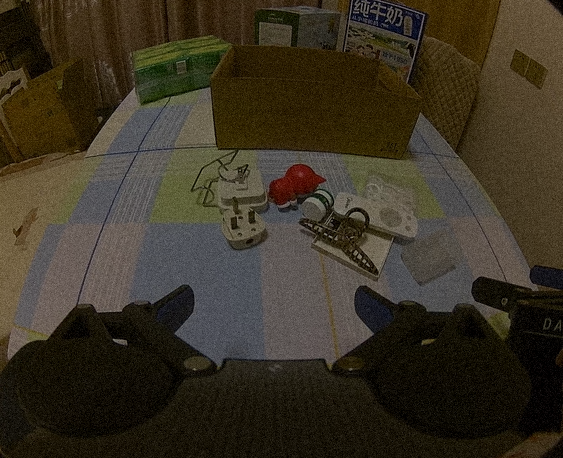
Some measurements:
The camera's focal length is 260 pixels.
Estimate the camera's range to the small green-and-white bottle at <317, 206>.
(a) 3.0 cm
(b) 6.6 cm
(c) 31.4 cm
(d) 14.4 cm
c
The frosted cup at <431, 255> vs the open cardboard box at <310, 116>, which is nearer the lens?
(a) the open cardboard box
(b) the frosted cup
b
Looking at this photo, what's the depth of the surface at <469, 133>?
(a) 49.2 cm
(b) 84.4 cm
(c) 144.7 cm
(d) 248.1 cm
b
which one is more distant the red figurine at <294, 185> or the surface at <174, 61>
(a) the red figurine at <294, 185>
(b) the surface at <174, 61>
b
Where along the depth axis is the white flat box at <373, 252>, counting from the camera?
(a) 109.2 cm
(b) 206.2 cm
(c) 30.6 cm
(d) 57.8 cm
c
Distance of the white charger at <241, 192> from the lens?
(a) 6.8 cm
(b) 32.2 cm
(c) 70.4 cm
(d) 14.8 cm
b
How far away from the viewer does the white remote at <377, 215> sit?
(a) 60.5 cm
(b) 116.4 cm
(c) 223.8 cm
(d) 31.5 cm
d
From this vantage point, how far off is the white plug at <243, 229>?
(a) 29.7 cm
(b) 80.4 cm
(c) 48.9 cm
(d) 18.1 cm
a
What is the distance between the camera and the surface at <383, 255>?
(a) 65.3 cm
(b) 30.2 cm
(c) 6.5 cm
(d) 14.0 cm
b
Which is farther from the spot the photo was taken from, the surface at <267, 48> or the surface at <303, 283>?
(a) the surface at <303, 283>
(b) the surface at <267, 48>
b
